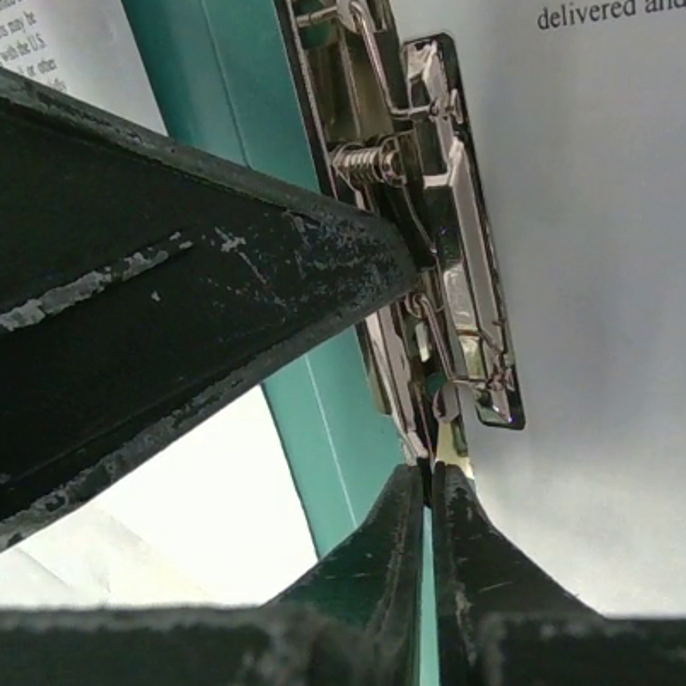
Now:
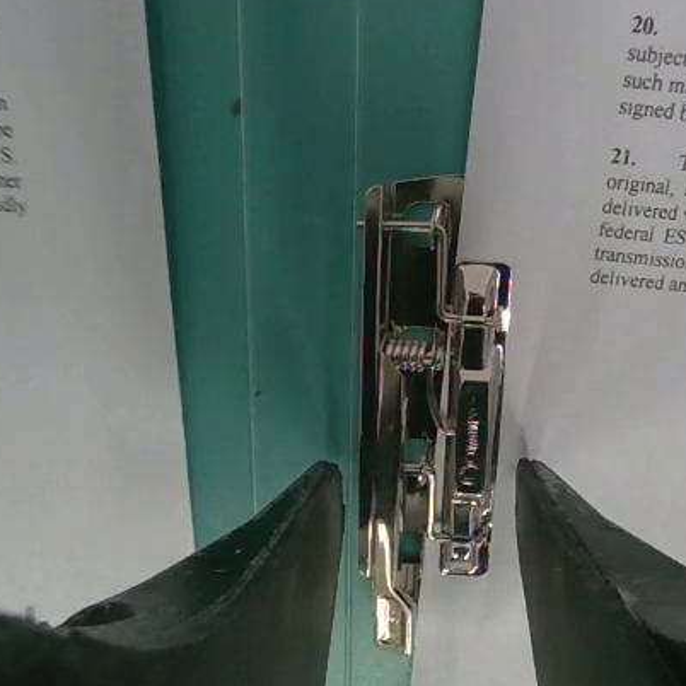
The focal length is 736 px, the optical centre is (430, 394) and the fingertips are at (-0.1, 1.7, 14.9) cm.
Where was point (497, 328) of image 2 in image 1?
[453, 118]
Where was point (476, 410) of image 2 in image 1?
[448, 222]
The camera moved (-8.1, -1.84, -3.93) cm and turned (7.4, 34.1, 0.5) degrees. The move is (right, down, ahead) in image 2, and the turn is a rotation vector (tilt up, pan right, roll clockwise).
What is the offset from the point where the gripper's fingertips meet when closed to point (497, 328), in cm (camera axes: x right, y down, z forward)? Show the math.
In image 1: (453, 118)
Lens distortion: small
With the camera's turn undone = (453, 118) rotated by (-7.4, -34.1, -0.5) degrees = (-29, 188)
Parallax in x = -29 − 497 = -526 px
Pixels from centre = -29 − 430 = -459 px
Depth = (focal length × move right − pixels from centre × move ahead) / parallax = (736 × (-8.1) − (-459) × (-3.93)) / (-526) = (-5961.6 − 1803.87) / (-526) = -7765.47 / (-526) = 14.8 cm
Right of the camera = (x − centre x) × depth / focal length = (497 − 430) × 14.8 / 736 = 1.3 cm
Down from the camera = (y − centre y) × depth / focal length = (328 − 394) × 14.8 / 736 = -1.3 cm
Offset = (right, down, depth) − fingertips = (1.3, -1.3, 14.8) − (-0.1, 1.7, 14.9) = (1.4, -3.0, -0.1) cm
Would closing now pinch that exact spot? no
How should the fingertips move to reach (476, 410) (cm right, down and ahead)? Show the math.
In image 1: (448, 222)
Lens distortion: small
With the camera's turn undone = (448, 222) rotated by (-7.4, -34.1, -0.5) degrees = (-39, 302)
Parallax in x = -39 − 476 = -515 px
Pixels from centre = -39 − 430 = -469 px
Depth = (focal length × move right − pixels from centre × move ahead) / parallax = (736 × (-8.1) − (-469) × (-3.93)) / (-515) = (-5961.6 − 1843.17) / (-515) = -7804.77 / (-515) = 15.2 cm
Right of the camera = (x − centre x) × depth / focal length = (476 − 430) × 15.2 / 736 = 0.9 cm
Down from the camera = (y − centre y) × depth / focal length = (410 − 394) × 15.2 / 736 = 0.3 cm
Offset = (right, down, depth) − fingertips = (0.9, 0.3, 15.2) − (-0.1, 1.7, 14.9) = (1.0, -1.4, 0.3) cm
Would closing now pinch that exact spot? maybe
